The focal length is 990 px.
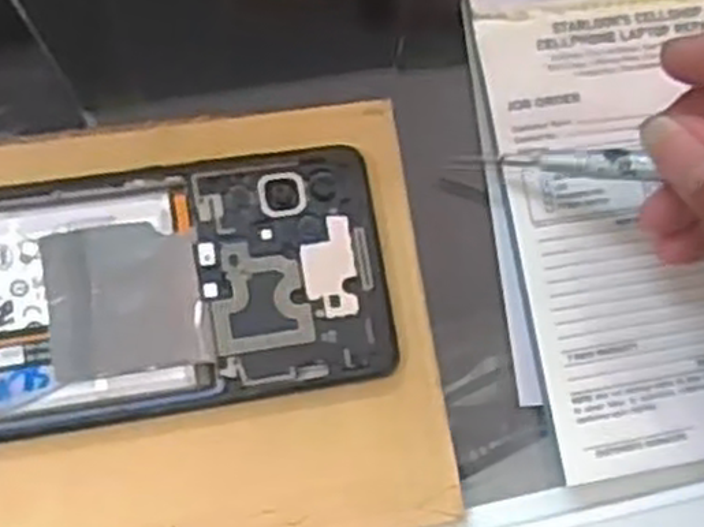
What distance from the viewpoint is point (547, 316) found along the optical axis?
0.305 m

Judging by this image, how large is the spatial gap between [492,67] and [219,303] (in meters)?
0.115

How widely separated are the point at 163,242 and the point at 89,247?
2.0 cm

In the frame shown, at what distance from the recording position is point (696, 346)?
30.5 cm

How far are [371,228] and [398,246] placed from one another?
0.011 meters

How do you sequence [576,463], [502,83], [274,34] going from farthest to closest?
[274,34] > [502,83] > [576,463]

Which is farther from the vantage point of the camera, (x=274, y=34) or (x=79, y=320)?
(x=274, y=34)

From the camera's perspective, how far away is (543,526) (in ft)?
0.974

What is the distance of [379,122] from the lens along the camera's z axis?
1.058ft

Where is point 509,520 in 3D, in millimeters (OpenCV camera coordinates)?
(49, 80, 300)

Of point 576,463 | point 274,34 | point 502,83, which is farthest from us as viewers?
point 274,34

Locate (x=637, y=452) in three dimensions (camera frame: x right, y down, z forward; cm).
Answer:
(8.8, 5.8, 29.5)

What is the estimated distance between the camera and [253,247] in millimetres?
307

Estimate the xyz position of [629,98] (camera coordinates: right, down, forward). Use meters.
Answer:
(0.091, -0.054, 0.322)

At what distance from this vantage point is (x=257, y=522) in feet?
0.971

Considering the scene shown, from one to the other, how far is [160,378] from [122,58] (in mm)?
177

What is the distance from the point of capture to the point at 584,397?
298 mm

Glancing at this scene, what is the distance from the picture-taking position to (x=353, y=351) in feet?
0.984

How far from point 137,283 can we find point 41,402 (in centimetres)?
4.3

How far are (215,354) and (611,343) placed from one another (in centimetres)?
12.1

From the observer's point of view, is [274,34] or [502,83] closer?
[502,83]

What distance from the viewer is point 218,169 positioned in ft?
1.027

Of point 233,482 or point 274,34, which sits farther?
point 274,34
